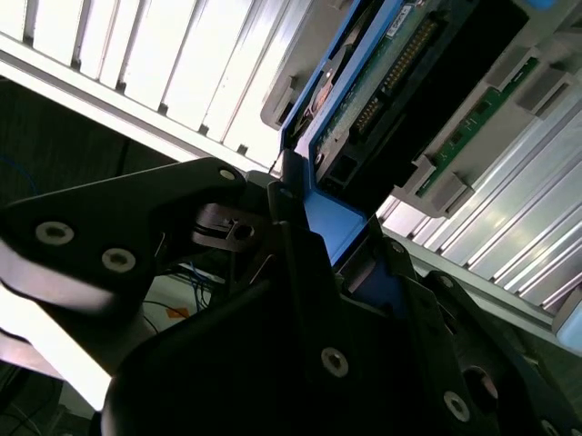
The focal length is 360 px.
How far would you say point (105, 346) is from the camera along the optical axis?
0.065 m

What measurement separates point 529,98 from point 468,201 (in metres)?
0.107

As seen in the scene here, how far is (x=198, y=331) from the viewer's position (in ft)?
0.217

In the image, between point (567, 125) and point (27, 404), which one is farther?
point (27, 404)

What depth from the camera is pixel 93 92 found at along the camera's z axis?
319 millimetres

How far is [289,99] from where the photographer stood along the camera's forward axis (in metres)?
0.302

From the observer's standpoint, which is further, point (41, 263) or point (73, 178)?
point (73, 178)

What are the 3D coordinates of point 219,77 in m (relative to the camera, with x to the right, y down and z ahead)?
(-0.060, -0.119, 0.308)

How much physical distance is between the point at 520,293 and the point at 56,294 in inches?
18.86

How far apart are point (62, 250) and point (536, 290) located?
48.6 cm

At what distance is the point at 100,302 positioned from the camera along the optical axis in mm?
66

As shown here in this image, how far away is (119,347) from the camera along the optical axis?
0.218 ft

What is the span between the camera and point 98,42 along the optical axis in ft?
0.976

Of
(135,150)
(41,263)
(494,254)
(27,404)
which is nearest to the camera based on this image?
(41,263)

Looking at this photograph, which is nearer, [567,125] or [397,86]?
[397,86]

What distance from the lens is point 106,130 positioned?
1.195 m

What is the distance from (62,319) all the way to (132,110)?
0.995ft

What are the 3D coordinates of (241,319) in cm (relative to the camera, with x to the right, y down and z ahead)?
(-1.0, 2.1, 7.2)

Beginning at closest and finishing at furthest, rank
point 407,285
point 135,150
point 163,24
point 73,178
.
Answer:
point 407,285 < point 163,24 < point 135,150 < point 73,178

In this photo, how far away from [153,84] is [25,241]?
0.286 m

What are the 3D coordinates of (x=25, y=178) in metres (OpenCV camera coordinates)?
(-0.974, -0.138, 1.309)

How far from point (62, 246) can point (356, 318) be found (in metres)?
0.065

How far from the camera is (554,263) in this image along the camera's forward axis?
15.48 inches
